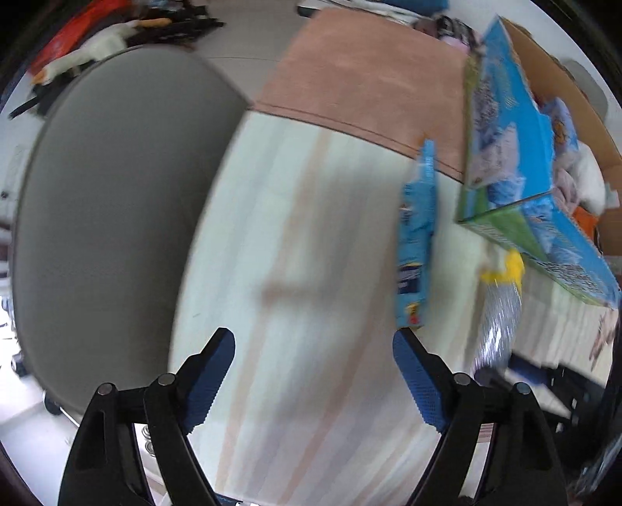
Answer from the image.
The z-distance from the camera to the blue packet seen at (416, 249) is 7.2 in.
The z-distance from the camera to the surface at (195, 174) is 7.8 in.
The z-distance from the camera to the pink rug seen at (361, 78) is 7.8 in.
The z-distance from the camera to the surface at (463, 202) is 7.2 in.
